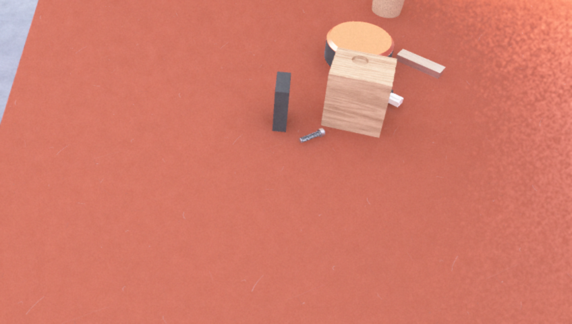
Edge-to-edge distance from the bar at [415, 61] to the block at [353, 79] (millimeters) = 99
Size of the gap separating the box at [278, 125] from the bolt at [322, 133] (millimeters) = 20
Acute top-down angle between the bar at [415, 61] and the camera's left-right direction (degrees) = 36
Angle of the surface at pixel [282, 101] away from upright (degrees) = 0
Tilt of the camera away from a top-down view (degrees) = 45
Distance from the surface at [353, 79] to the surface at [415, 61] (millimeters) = 174
